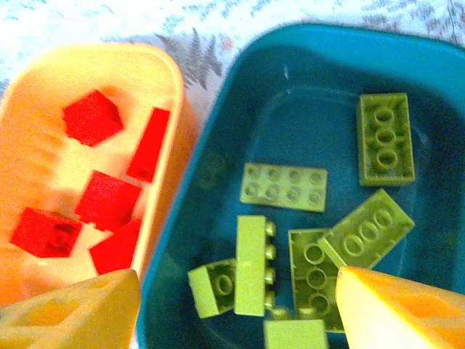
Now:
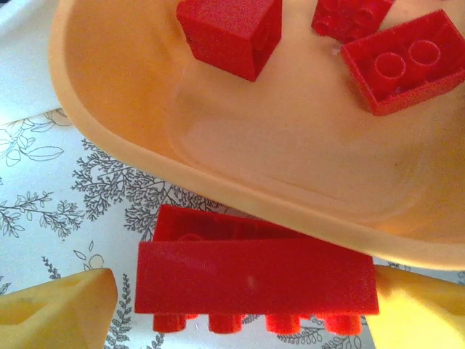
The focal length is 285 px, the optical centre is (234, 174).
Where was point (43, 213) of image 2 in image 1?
out of view
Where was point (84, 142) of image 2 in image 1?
out of view
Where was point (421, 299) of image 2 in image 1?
on the gripper
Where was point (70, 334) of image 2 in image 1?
on the gripper
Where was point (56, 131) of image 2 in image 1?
out of view
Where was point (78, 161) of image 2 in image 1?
out of view
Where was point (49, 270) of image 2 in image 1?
out of view
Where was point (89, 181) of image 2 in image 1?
out of view
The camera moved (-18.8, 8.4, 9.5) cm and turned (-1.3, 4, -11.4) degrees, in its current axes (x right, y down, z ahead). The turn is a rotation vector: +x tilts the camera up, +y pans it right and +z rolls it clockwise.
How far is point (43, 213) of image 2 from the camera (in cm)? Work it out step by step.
In image 1: out of view, so can't triangulate
Depth by eye ≈ 14.4 cm
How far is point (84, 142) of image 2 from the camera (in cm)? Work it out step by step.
In image 1: out of view, so can't triangulate
Depth by eye ≈ 15.3 cm
